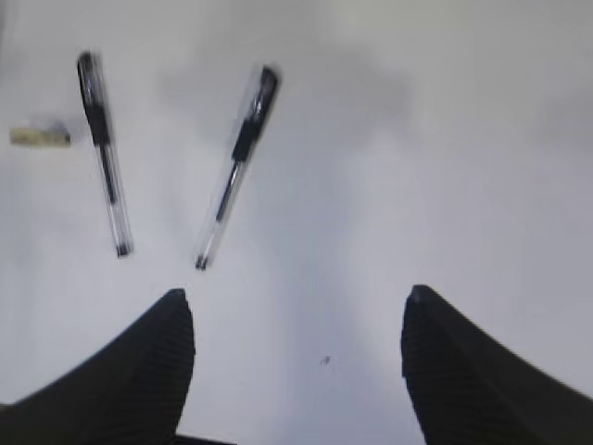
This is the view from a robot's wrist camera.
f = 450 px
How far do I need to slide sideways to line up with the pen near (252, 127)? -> 0.024 metres to the left
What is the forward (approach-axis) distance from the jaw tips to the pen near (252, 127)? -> 0.198 metres
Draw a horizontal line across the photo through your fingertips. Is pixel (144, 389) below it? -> yes
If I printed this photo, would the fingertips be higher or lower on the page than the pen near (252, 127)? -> lower
